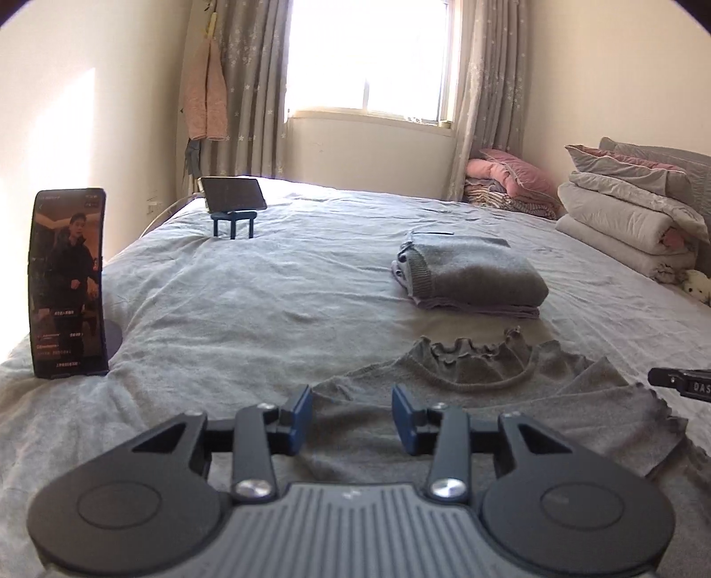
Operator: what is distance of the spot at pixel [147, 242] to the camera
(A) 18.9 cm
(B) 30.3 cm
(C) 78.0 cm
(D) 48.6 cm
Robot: (D)
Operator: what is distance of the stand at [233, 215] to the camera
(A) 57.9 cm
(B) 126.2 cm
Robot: (A)
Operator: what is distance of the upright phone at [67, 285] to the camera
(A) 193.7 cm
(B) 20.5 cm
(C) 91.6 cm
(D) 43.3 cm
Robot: (B)
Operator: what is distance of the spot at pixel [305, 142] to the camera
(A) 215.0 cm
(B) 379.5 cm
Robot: (A)
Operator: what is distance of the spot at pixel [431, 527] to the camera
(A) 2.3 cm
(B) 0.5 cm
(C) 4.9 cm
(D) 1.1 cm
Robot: (C)
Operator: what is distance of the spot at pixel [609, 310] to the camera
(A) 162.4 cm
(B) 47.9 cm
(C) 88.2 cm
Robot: (B)
